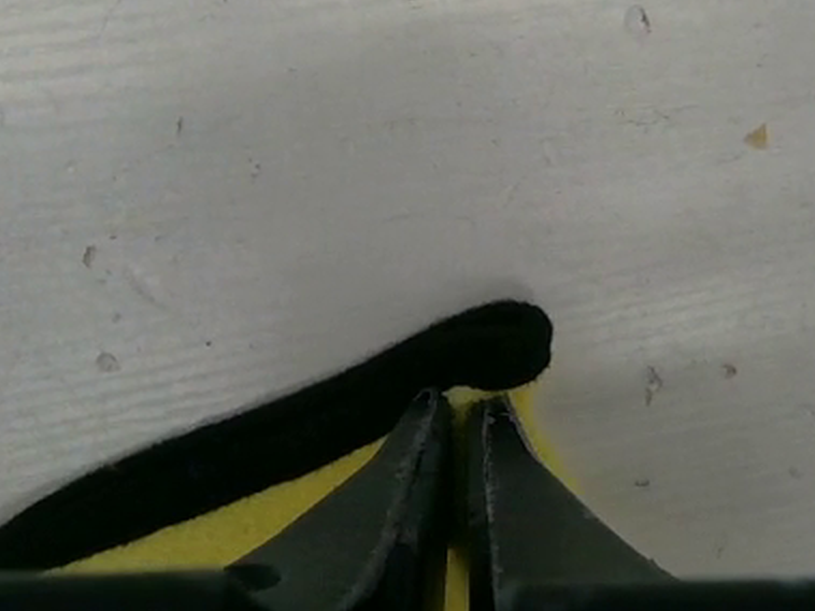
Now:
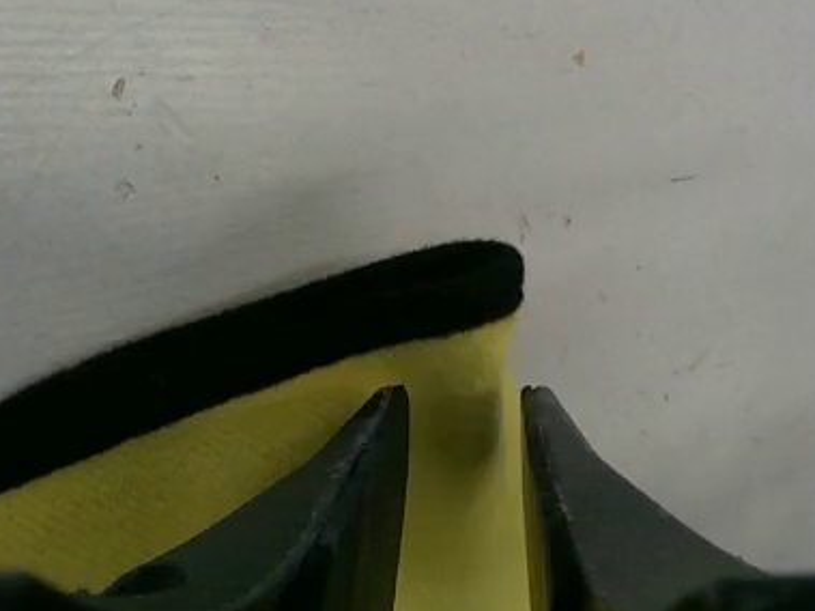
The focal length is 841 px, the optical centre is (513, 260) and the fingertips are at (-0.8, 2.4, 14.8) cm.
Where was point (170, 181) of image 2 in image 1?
[156, 344]
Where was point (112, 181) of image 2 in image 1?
[93, 353]
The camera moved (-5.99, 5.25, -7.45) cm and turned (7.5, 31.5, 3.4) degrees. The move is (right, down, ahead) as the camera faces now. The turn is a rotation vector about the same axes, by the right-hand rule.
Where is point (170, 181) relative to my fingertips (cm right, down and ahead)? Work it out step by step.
Same point in image 1: (156, 344)
Lens distortion: small
Corrected for the turn = (156, 344) rotated by (-7.5, -31.5, -3.4) degrees = (-683, 601)
Shift in x = -683 − 170 = -853 px
Pixels from centre = -683 − 513 = -1196 px
Depth = (focal length × move right − pixels from centre × move ahead) / shift = (841 × (-5.99) − (-1196) × (-7.45)) / (-853) = (-5037.59 − 8910.2) / (-853) = -13947.79 / (-853) = 16.4 cm
Right of the camera = (x − centre x) × depth / focal length = (170 − 513) × 16.4 / 841 = -6.7 cm
Down from the camera = (y − centre y) × depth / focal length = (181 − 260) × 16.4 / 841 = -1.5 cm
From the fingertips = (right, down, depth) − fingertips = (-6.7, -1.5, 16.4) − (-0.8, 2.4, 14.8) = (-5.9, -3.9, 1.6) cm
Is that point where the fingertips would close? no
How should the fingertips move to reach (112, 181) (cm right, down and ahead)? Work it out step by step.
Same point in image 1: (93, 353)
Lens distortion: small
Corrected for the turn = (93, 353) rotated by (-7.5, -31.5, -3.4) degrees = (-860, 643)
Shift in x = -860 − 112 = -972 px
Pixels from centre = -860 − 513 = -1373 px
Depth = (focal length × move right − pixels from centre × move ahead) / shift = (841 × (-5.99) − (-1373) × (-7.45)) / (-972) = (-5037.59 − 10228.85) / (-972) = -15266.44 / (-972) = 15.7 cm
Right of the camera = (x − centre x) × depth / focal length = (112 − 513) × 15.7 / 841 = -7.5 cm
Down from the camera = (y − centre y) × depth / focal length = (181 − 260) × 15.7 / 841 = -1.5 cm
From the fingertips = (right, down, depth) − fingertips = (-7.5, -1.5, 15.7) − (-0.8, 2.4, 14.8) = (-6.7, -3.9, 0.9) cm
Is that point where the fingertips would close? no
